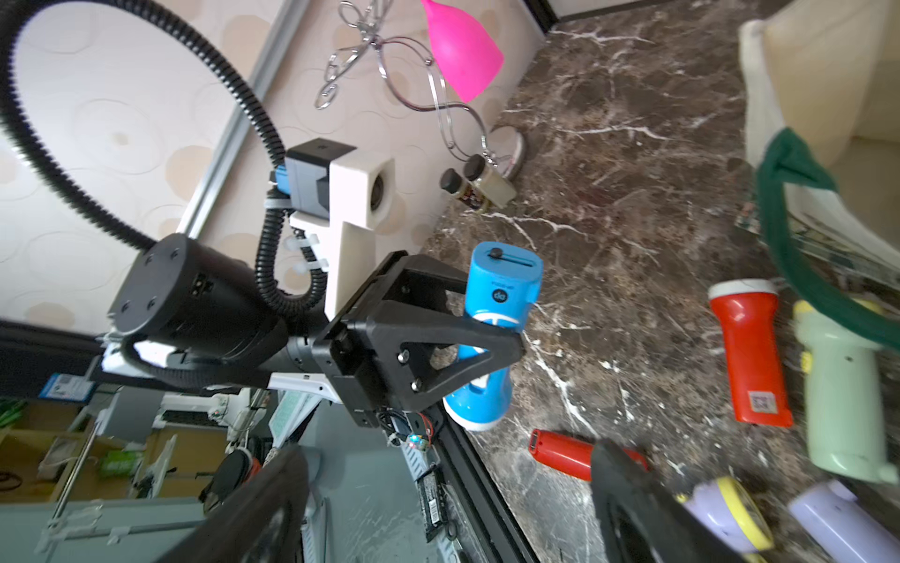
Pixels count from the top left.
Q1. If only the right half of the picture were kept, would the red flashlight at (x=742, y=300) be cropped out?
A1. no

Q2. Suppose a robot drags the red flashlight a little to the right. Relative to the image, is that away from the centre or toward the centre?
A2. away from the centre

Q3. After exchanging the positions of the red flashlight and the green handle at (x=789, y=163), would the camera see the green handle as the nearer of the two?
A3. no

Q4. If the camera wanted to lean toward the green handle, which way would it lean, left or right?
A4. right

Q5. If the wrist turned the camera toward the green handle, would it be turning right or left?
A5. right

Q6. Under the rule 'ignore the red flashlight unless it is the nearer of it and the green handle to the lens', is the red flashlight ignored?
A6. yes

